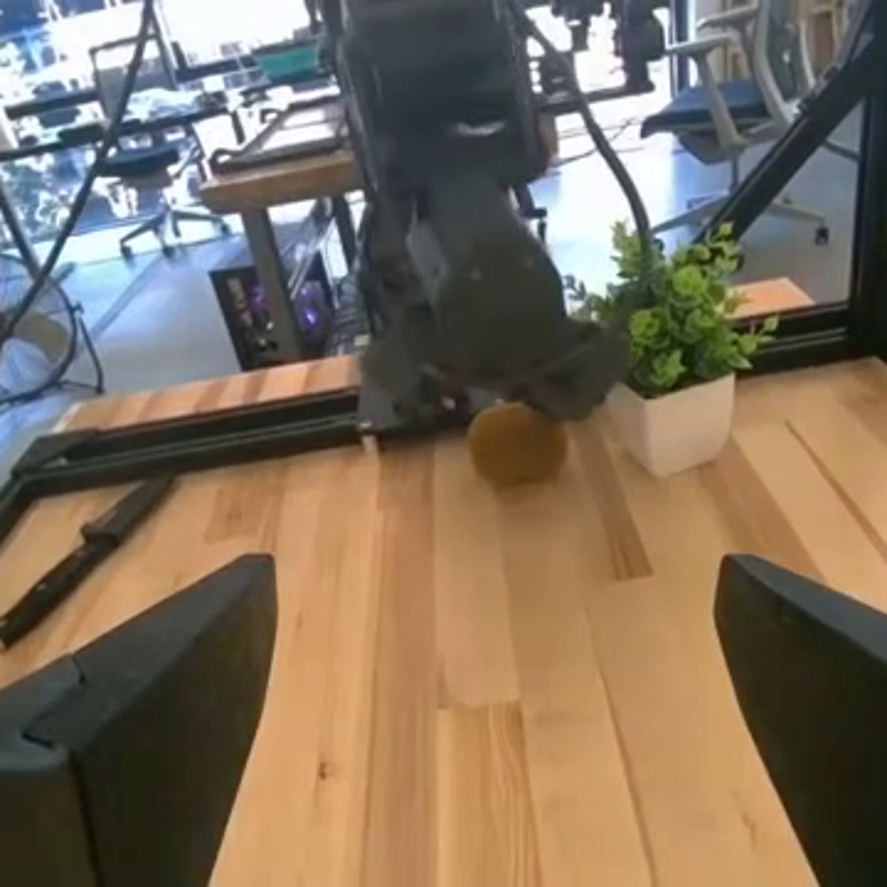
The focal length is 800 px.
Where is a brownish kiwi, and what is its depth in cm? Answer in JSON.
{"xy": [513, 444], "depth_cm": 57.8}
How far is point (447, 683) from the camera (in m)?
0.428
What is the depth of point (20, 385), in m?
3.018
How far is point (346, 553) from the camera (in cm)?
54.4
